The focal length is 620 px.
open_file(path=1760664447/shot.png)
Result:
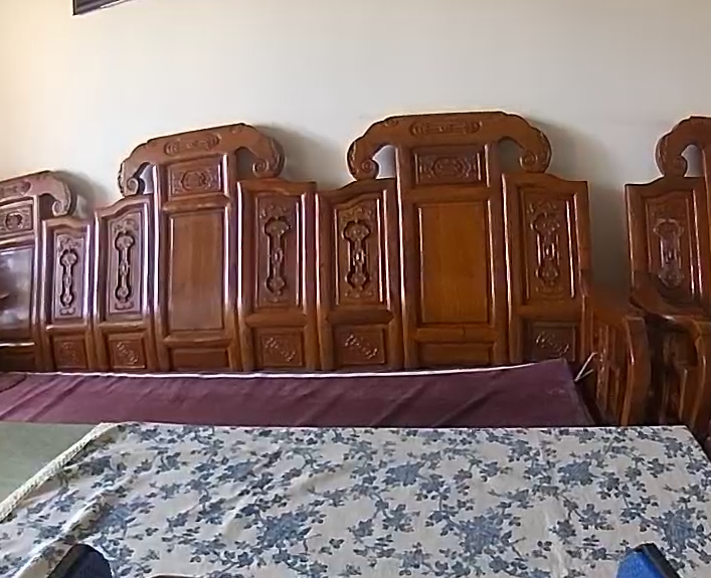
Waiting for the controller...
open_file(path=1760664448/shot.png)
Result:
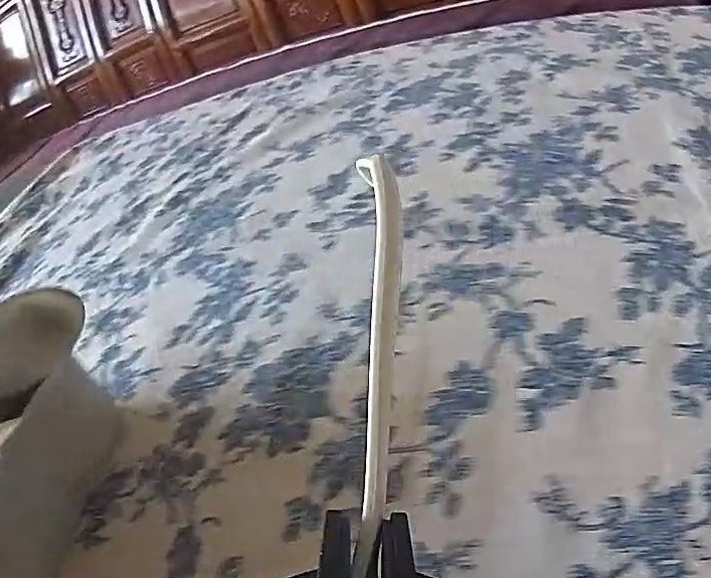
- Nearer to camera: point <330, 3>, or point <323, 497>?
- point <323, 497>
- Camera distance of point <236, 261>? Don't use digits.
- thirty-seven centimetres
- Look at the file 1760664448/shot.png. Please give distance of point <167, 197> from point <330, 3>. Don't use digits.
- ninety centimetres
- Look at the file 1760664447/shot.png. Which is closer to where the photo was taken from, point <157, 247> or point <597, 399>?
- point <597, 399>
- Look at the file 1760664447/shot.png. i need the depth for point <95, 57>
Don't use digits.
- one hundred seventy-six centimetres
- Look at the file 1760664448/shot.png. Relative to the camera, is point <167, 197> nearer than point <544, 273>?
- no
